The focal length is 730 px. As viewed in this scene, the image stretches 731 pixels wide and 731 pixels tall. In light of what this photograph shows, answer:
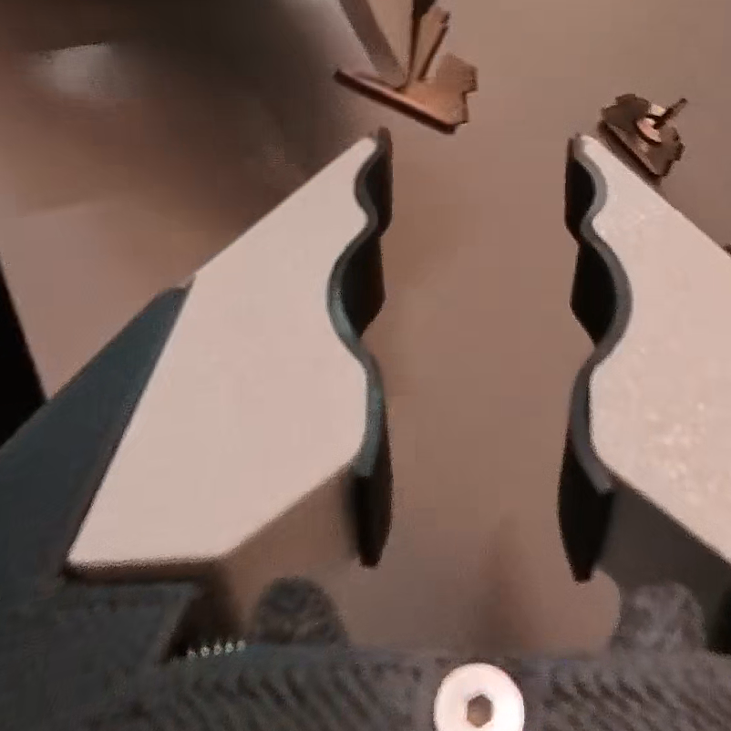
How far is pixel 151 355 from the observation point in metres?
0.090

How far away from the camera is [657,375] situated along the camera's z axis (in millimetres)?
79

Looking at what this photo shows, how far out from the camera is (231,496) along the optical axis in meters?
0.075

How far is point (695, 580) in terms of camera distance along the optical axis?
67 millimetres

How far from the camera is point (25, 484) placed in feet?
0.260

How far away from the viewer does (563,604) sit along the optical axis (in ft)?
0.594

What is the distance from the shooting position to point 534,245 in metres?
0.216
